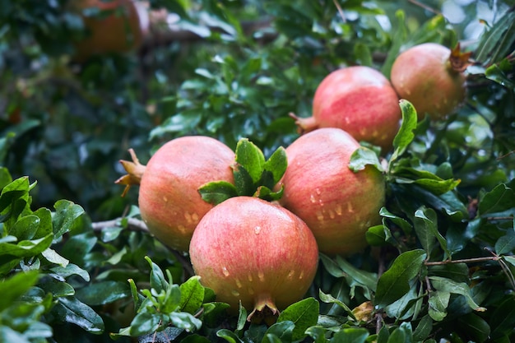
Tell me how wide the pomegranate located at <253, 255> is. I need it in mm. 83 mm
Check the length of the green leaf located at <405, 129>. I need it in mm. 46 mm
